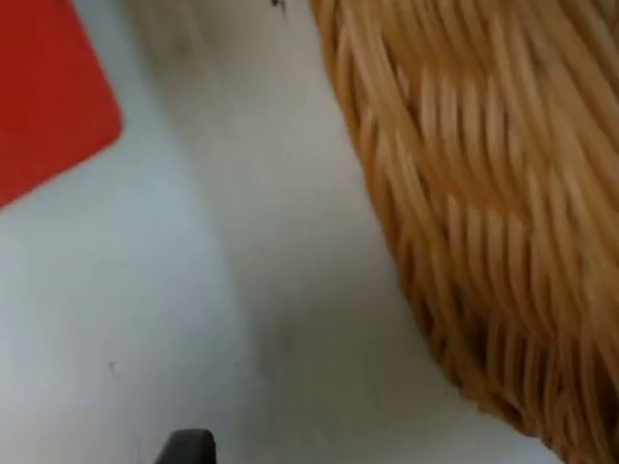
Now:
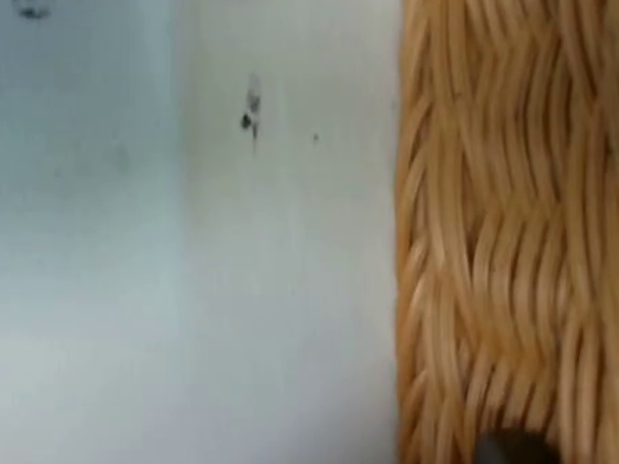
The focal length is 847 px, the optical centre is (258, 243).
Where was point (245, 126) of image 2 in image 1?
[275, 4]
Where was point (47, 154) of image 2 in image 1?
[130, 54]
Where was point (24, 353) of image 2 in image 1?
[141, 207]
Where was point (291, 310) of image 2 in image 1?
[339, 153]
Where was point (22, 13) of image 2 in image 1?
out of view
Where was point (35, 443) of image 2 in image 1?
[160, 273]
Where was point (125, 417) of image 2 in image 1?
[222, 248]
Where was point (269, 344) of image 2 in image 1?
[324, 181]
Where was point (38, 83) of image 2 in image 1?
out of view
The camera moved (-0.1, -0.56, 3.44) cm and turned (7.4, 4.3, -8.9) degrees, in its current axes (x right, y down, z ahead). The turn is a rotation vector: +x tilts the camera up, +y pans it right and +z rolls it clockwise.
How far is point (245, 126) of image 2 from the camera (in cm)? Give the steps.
In image 1: (275, 4)
Lens distortion: small
With the camera's turn undone = (275, 4) rotated by (-7.4, -4.3, 8.9) degrees = (239, 119)
Disparity in y = 119 − 126 = -7 px, too small to triangulate
Estimated depth ≈ 13.5 cm
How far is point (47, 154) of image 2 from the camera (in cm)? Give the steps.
In image 1: (130, 54)
Lens distortion: small
With the camera's turn undone = (130, 54) rotated by (-7.4, -4.3, 8.9) degrees = (90, 142)
Disparity in x = 90 − 47 = 43 px
Pixels from centre = 90 − 258 = -168 px
Depth = (focal length × move right − pixels from centre × move ahead) / disparity = (847 × (-0.1) − (-168) × 3.44) / 43 = (-84.7 − (-577.92)) / 43 = 493.22 / 43 = 11.5 cm
